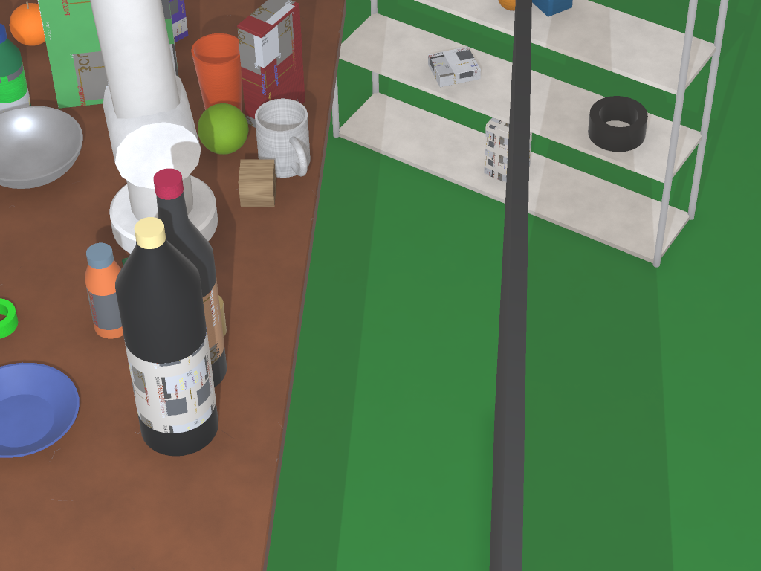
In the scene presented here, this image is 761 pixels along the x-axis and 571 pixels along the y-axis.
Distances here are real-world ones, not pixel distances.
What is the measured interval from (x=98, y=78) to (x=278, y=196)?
316 millimetres

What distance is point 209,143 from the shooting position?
223.7 centimetres

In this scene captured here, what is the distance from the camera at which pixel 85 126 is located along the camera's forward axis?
2.32m

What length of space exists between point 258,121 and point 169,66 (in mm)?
261

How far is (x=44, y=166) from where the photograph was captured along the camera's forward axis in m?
2.26

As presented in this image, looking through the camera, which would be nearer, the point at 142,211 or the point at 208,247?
the point at 208,247

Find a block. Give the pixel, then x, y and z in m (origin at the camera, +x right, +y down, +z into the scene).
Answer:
[257,183], at (-0.155, -0.129, 2.170)

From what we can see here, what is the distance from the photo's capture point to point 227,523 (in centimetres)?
185.2

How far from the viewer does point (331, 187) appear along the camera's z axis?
363.0 cm

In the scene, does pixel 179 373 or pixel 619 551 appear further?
pixel 619 551

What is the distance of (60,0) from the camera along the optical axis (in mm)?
2220

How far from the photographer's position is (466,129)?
12.266 ft

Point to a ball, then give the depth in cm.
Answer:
[223, 128], 222.5 cm

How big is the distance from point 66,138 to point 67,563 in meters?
0.67

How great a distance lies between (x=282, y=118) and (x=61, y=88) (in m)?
0.31

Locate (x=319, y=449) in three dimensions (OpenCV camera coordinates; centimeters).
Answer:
(-11.1, 29.9, 313.6)

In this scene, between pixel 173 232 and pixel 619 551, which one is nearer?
pixel 173 232

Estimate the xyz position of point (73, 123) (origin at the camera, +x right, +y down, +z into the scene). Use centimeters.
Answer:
(-40.4, -21.3, 226.0)

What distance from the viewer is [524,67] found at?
87.19 inches
